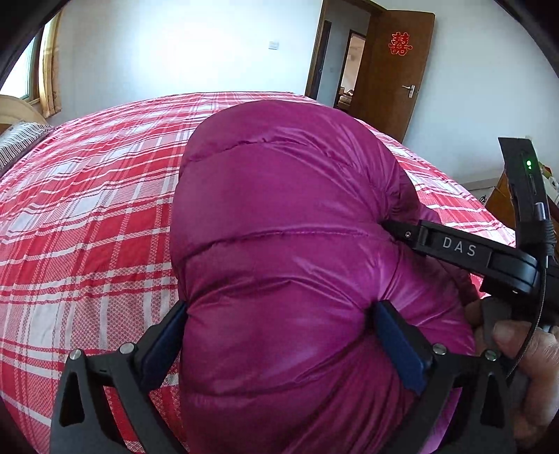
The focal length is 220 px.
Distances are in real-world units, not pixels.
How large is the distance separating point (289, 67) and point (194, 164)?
2301mm

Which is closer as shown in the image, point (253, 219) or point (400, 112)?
point (253, 219)

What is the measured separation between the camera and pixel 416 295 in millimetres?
119

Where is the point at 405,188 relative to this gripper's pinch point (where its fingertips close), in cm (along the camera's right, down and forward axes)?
(11.9, -8.5, 4.8)

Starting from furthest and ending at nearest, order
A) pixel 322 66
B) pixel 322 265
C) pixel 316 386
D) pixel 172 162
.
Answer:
pixel 322 66, pixel 172 162, pixel 322 265, pixel 316 386

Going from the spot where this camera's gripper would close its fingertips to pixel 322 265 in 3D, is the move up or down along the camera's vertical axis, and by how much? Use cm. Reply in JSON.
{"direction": "up", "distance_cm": 2.4}

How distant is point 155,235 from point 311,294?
0.473 feet

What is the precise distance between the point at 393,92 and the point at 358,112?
2.123 ft

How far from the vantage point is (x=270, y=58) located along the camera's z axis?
5.034ft

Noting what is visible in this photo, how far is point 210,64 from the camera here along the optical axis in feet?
4.60

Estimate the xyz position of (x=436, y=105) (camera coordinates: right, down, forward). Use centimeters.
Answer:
(147.2, -128.3, 133.6)

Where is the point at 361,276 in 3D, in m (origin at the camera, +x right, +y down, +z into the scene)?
(0.041, 0.018, 0.104)

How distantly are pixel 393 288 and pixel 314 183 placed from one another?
0.256 feet

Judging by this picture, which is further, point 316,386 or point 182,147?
point 182,147

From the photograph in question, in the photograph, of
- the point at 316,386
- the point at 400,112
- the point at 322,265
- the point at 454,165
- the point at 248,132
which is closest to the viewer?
the point at 316,386

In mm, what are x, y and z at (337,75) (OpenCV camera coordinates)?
(1077, -3191, 3133)

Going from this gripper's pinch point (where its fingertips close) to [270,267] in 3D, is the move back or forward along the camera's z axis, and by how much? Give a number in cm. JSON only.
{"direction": "back", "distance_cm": 4.0}

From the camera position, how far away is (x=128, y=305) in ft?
0.38

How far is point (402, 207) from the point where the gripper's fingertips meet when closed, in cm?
14.4

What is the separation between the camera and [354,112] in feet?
7.66

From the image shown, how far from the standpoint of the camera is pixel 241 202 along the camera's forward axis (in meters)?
0.10

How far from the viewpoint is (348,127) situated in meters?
0.14

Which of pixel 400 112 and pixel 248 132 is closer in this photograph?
pixel 248 132

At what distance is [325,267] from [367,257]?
2.8cm

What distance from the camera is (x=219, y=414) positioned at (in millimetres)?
61

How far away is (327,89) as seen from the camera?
331.9 centimetres

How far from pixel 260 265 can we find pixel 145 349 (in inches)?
2.40
